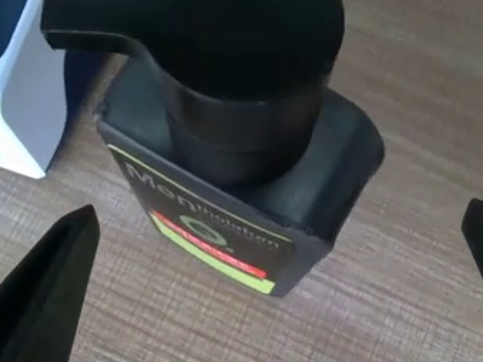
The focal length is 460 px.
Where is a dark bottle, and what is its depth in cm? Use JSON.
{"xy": [248, 150], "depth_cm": 9.3}
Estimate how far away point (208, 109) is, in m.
0.08
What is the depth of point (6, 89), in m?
0.16
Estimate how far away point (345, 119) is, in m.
0.11
